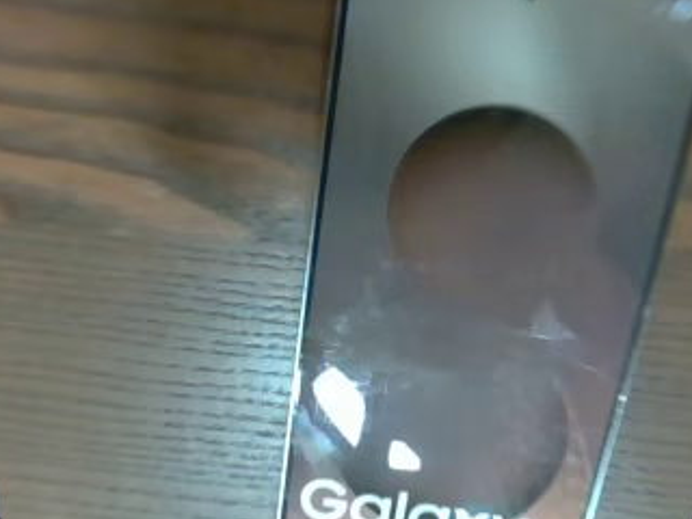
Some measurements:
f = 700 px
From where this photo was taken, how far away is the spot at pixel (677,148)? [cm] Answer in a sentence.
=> The camera sees the spot at pixel (677,148) at a depth of 14.6 cm.
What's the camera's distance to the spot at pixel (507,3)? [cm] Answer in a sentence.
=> Looking through the camera, the spot at pixel (507,3) is about 14.2 cm away.
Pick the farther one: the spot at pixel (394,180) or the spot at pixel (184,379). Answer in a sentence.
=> Depth comparison of the spot at pixel (394,180) and the spot at pixel (184,379): the farther is the spot at pixel (184,379).
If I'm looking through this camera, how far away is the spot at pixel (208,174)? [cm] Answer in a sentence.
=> In this image, the depth of the spot at pixel (208,174) is roughly 16.5 cm.
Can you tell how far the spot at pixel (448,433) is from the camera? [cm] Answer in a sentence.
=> Looking through the camera, the spot at pixel (448,433) is about 16.7 cm away.
